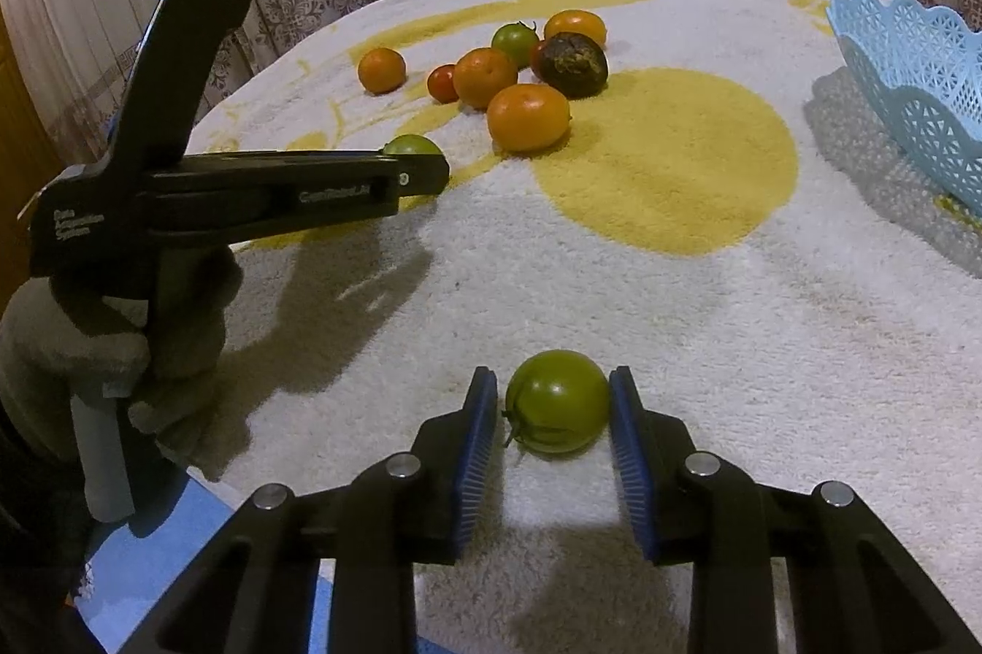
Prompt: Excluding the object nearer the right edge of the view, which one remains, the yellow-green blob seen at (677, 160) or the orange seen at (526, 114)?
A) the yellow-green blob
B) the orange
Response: B

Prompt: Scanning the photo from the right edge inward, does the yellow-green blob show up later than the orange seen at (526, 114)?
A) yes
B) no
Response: B

